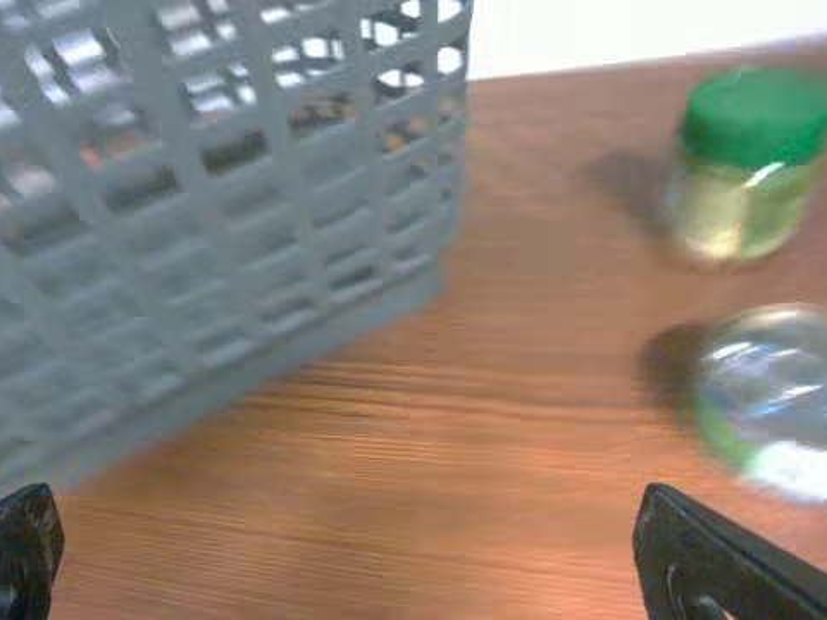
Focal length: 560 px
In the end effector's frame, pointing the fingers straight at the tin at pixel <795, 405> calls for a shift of 6.8 in to the right and 2.1 in down.
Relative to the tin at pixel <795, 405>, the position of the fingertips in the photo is lower.
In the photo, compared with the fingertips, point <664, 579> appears lower.
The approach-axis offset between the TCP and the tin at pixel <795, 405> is 4.3 in.
